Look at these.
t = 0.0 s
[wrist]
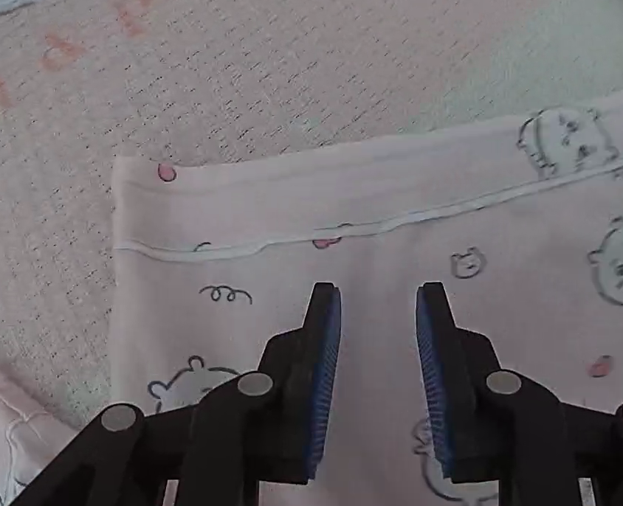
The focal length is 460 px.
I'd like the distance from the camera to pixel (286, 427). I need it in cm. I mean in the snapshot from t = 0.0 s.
8.2
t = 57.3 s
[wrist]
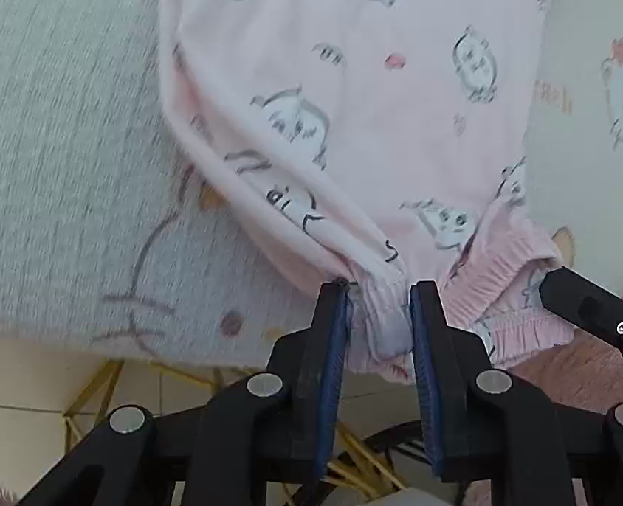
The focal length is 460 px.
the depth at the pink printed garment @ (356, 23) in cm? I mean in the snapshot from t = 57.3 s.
17.1
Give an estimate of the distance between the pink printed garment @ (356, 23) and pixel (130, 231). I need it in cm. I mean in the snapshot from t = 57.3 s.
12.2
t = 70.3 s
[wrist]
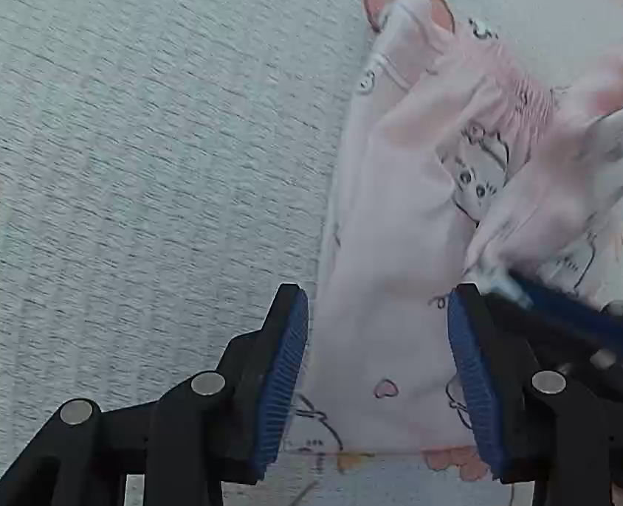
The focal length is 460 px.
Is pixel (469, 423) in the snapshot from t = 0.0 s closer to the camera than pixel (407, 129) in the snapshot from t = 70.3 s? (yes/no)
Yes.
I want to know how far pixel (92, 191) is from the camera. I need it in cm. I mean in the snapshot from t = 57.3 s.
14.4
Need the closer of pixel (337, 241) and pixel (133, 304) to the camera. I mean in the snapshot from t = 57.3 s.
pixel (337, 241)
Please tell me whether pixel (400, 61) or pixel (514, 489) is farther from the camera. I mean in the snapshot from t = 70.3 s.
pixel (514, 489)
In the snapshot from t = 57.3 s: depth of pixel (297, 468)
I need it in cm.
7.3
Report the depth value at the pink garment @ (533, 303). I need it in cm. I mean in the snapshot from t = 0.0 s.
16.3
